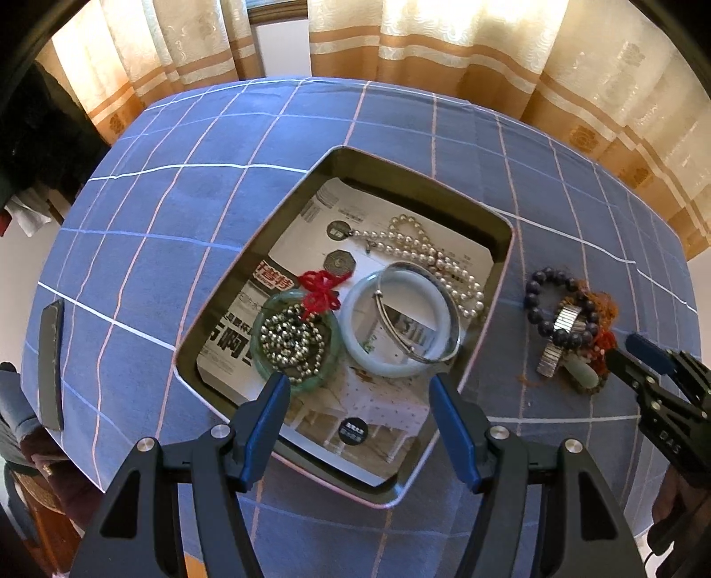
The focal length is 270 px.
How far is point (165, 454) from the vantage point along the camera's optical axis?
63 mm

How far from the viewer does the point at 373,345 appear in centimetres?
18.3

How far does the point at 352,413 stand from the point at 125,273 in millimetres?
246

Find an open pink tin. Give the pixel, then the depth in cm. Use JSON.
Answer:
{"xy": [399, 178], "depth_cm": 18.8}

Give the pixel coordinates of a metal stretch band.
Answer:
(567, 318)

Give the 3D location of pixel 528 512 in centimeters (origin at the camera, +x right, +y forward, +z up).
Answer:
(13.7, 14.0, -16.7)

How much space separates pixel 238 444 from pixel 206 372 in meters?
0.115

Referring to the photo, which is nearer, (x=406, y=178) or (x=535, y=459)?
(x=535, y=459)

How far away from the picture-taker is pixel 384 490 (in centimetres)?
13.9

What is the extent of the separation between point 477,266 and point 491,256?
0.015 m

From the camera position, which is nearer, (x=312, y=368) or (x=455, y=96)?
(x=312, y=368)

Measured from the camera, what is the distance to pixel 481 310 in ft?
0.554

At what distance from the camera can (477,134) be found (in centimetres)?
25.5

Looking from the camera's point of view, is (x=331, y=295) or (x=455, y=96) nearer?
(x=331, y=295)

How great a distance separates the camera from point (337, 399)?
0.171 meters

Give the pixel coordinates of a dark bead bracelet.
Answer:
(533,303)

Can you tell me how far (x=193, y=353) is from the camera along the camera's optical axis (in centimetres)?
15.1

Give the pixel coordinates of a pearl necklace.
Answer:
[426, 254]

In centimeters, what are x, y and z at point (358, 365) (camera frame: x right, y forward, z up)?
(0.0, 17.8, -3.9)

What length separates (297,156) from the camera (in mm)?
234

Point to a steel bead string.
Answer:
[289,338]

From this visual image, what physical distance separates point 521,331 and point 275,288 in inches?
7.51

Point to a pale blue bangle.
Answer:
[351, 329]
